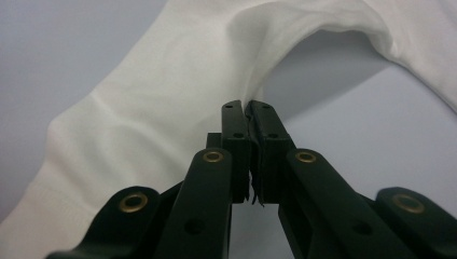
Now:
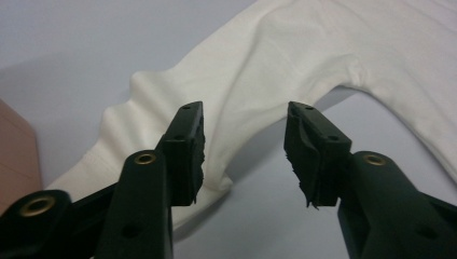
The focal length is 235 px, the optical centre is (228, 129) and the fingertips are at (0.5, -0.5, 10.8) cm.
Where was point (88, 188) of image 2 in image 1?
[41, 230]
